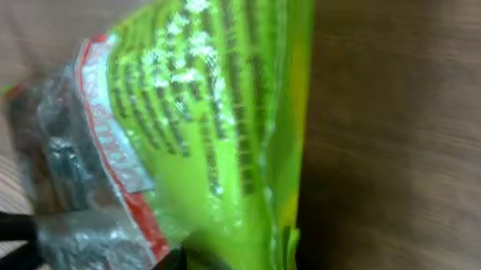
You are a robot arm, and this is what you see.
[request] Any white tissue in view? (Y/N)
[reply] N.
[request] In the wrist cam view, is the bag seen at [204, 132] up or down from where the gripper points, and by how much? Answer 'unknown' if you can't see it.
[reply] 4.9 cm up.
